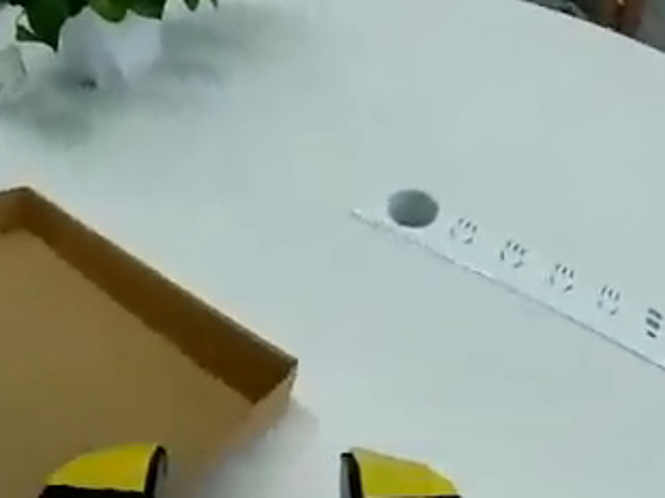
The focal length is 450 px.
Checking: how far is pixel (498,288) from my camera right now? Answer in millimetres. 308 millimetres or so.
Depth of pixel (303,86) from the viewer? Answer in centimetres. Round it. Looks like 49 centimetres.
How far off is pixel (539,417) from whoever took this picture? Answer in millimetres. I'd estimate 246 millimetres.
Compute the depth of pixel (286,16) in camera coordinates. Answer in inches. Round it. Depth: 25 inches.
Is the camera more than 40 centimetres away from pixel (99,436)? No
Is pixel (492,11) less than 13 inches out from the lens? No
